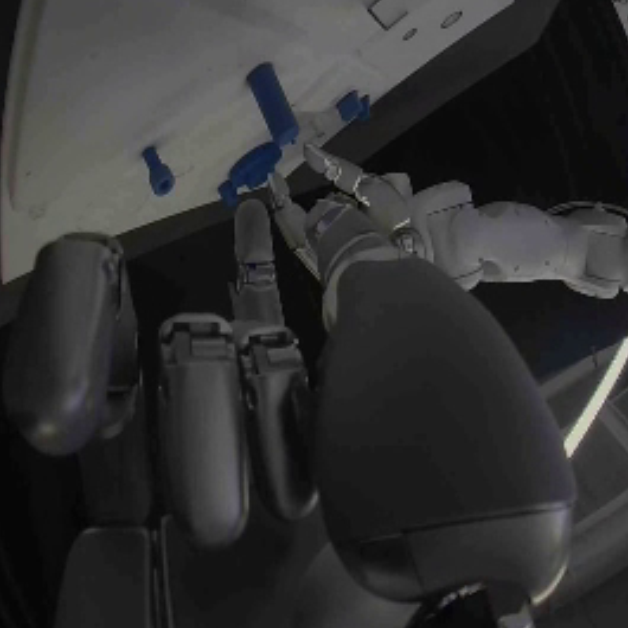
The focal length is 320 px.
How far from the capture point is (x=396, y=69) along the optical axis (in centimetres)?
29.2

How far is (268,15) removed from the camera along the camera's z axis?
0.437ft

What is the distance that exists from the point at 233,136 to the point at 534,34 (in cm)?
59.4

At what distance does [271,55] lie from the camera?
0.484 feet

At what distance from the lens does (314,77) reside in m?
0.221

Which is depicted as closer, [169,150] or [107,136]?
[107,136]

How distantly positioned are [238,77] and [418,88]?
0.374m

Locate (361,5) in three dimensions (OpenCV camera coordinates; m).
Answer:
(0.029, -0.156, 0.163)

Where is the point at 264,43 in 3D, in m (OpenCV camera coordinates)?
(-0.026, -0.108, 0.135)

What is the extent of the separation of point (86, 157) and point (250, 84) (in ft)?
0.297

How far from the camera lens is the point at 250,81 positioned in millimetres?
153

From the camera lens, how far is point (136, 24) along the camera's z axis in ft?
0.269

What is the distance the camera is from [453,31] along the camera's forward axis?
25.6 centimetres

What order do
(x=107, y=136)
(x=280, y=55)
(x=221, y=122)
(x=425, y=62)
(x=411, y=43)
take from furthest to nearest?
(x=425, y=62) > (x=411, y=43) > (x=221, y=122) > (x=280, y=55) > (x=107, y=136)

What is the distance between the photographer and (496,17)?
27.8cm

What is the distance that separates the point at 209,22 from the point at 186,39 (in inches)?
0.44

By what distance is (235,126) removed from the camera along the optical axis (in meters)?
0.210

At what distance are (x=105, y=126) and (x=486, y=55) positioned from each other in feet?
1.862

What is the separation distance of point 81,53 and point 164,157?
101mm

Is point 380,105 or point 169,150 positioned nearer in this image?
point 169,150

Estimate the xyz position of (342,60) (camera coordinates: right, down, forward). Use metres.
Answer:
(0.022, -0.160, 0.219)

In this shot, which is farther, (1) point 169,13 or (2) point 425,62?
(2) point 425,62

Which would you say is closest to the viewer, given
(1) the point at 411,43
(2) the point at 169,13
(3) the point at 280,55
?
(2) the point at 169,13
